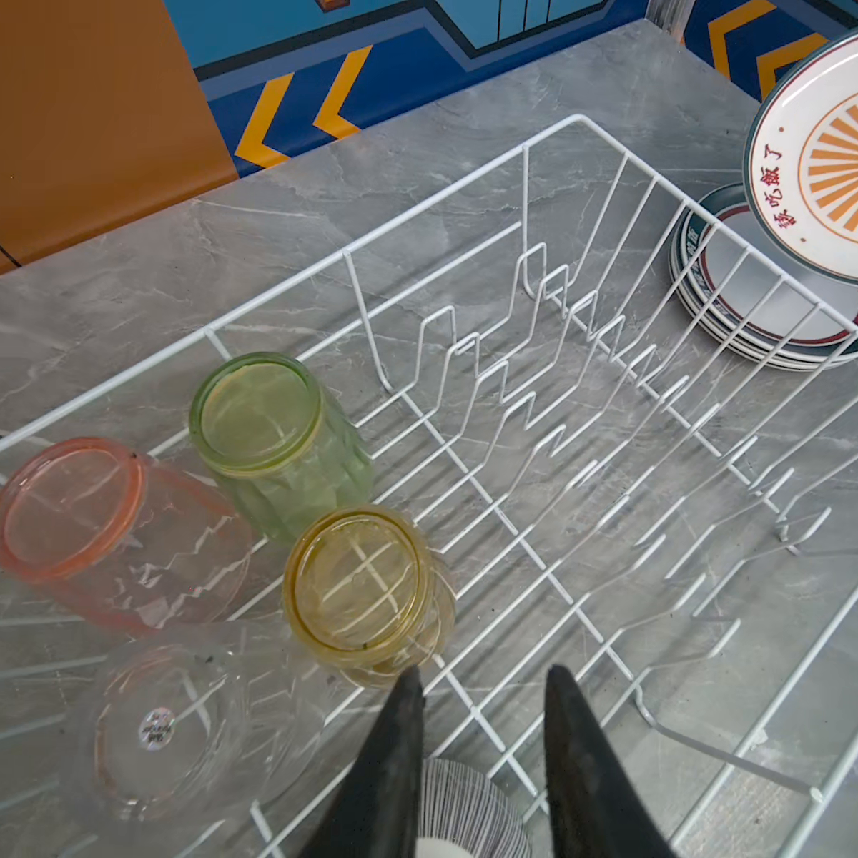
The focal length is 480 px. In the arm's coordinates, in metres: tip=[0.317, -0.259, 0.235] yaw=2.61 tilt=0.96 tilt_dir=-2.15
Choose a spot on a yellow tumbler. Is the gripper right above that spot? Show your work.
Yellow tumbler: at (361, 588)
Where the gripper would land: (458, 698)
Offset right in the picture ≈ -0.045 m
Offset up in the picture ≈ 0.039 m
Picture right, in the arm's axes = (cos(yaw), sin(yaw)) = (cos(2.61), sin(2.61)) = (-0.862, 0.507)
Picture up, in the arm's axes = (-sin(yaw), cos(yaw)) = (-0.507, -0.862)
Move = offset right * picture right + offset up * picture up = -0.045 * (-0.862, 0.507) + 0.039 * (-0.507, -0.862) = (0.019, -0.056) m
Target = tip + move = (0.317, -0.259) + (0.019, -0.056) = (0.336, -0.315) m
Distance to move = sqrt(0.019^2 + (-0.056)^2) = 0.059 m
Lined up (within 0.02 m)? 0.059 >= 0.02, so no
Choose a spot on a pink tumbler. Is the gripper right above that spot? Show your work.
Pink tumbler: at (68, 505)
Where the gripper would land: (458, 698)
Offset right in the picture ≈ -0.175 m
Offset up in the picture ≈ 0.071 m
Picture right, in the arm's axes = (cos(yaw), sin(yaw)) = (cos(2.61), sin(2.61)) = (-0.862, 0.507)
Picture up, in the arm's axes = (-sin(yaw), cos(yaw)) = (-0.507, -0.862)
Move = offset right * picture right + offset up * picture up = -0.175 * (-0.862, 0.507) + 0.071 * (-0.507, -0.862) = (0.115, -0.150) m
Target = tip + move = (0.317, -0.259) + (0.115, -0.150) = (0.432, -0.409) m
Distance to move = sqrt(0.115^2 + (-0.150)^2) = 0.189 m
Lined up (within 0.02 m)? 0.189 >= 0.02, so no
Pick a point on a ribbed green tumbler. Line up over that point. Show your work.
Ribbed green tumbler: at (261, 416)
Where the gripper would land: (458, 698)
Offset right in the picture ≈ -0.100 m
Offset up in the picture ≈ 0.113 m
Picture right, in the arm's axes = (cos(yaw), sin(yaw)) = (cos(2.61), sin(2.61)) = (-0.862, 0.507)
Picture up, in the arm's axes = (-sin(yaw), cos(yaw)) = (-0.507, -0.862)
Move = offset right * picture right + offset up * picture up = -0.100 * (-0.862, 0.507) + 0.113 * (-0.507, -0.862) = (0.029, -0.148) m
Target = tip + move = (0.317, -0.259) + (0.029, -0.148) = (0.346, -0.407) m
Distance to move = sqrt(0.029^2 + (-0.148)^2) = 0.151 m
Lined up before moving (within 0.02 m)? 0.151 >= 0.02, so no
